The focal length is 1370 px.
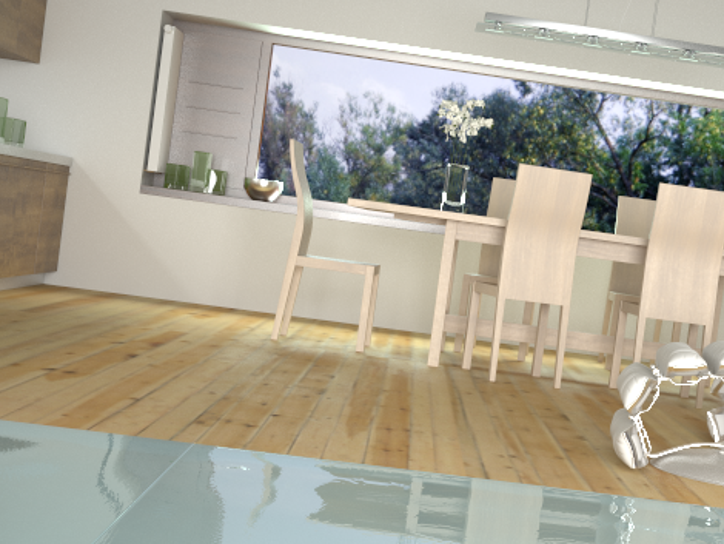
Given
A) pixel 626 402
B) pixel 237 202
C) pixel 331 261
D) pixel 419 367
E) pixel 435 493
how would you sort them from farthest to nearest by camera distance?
pixel 237 202
pixel 331 261
pixel 419 367
pixel 626 402
pixel 435 493

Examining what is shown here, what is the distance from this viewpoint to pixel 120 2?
8.70 metres

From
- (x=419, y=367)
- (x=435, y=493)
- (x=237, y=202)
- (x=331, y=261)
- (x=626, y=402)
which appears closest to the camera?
(x=435, y=493)

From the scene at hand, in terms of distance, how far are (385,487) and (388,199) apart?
575 cm

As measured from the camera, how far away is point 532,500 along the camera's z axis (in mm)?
3509

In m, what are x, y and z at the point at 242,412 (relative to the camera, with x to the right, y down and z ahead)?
(-0.38, 0.45, 4.43)

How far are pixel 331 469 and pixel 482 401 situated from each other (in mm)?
1962

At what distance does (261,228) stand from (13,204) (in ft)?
5.36

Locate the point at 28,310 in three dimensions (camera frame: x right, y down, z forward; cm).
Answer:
(-162, 19, 692)

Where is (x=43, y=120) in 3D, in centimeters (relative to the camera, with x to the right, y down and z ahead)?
(-195, -93, 875)

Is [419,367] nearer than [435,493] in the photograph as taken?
No

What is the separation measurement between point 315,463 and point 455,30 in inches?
213

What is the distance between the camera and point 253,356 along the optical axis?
6099 millimetres

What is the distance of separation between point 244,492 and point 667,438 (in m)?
2.33

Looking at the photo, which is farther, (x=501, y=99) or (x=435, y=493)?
(x=501, y=99)

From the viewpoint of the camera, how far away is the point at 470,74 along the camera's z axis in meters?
9.07

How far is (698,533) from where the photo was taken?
10.9 ft

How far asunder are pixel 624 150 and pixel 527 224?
2947 millimetres

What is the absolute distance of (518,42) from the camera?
8.62 meters

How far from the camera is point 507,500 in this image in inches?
137

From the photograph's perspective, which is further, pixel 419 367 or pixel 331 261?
pixel 331 261

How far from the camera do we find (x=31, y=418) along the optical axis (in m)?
3.86

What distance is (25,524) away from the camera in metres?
2.68
